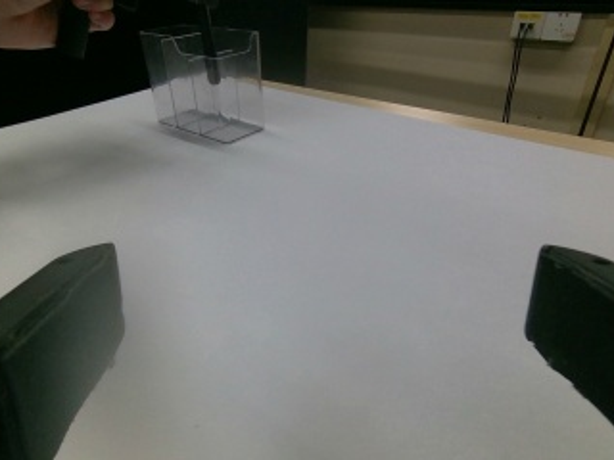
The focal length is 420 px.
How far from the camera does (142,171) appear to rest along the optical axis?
37.7cm

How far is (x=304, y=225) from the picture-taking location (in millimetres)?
296

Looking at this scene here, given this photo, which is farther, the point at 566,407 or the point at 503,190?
the point at 503,190

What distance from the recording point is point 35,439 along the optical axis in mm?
59

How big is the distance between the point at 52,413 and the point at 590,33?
1517 millimetres

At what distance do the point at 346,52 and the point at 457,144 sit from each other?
1.34m

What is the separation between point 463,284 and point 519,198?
0.398ft

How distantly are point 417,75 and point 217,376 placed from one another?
1.52m

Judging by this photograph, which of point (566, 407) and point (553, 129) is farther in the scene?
point (553, 129)

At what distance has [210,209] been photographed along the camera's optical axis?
0.32m

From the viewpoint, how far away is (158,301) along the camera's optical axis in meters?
0.23

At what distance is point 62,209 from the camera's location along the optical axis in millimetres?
321

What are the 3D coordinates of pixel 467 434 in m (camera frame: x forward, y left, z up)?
(0.166, -0.063, -0.080)

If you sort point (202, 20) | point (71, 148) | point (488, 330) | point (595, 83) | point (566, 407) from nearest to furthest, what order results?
point (566, 407)
point (488, 330)
point (202, 20)
point (71, 148)
point (595, 83)

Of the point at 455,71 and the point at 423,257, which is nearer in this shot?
the point at 423,257

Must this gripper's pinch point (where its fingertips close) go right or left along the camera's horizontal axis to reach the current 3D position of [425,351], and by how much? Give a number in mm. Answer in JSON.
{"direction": "right", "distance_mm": 53}

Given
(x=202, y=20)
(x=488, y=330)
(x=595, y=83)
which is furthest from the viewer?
(x=595, y=83)

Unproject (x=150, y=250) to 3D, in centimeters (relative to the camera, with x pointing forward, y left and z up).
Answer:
(27.4, 10.5, -1.3)

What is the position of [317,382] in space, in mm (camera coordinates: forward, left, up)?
(187, -4, -68)

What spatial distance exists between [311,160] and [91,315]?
32.9 cm

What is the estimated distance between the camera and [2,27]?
33.0cm

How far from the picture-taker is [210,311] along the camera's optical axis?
0.23 meters

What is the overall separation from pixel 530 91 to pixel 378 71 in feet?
1.70

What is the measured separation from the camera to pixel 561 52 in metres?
1.25

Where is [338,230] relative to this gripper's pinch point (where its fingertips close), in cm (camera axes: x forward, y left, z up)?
(17.6, -1.9, 0.6)

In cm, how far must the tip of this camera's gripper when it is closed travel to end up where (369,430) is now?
9.5

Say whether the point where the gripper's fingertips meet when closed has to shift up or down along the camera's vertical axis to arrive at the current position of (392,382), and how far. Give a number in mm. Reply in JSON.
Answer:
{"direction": "down", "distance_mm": 61}
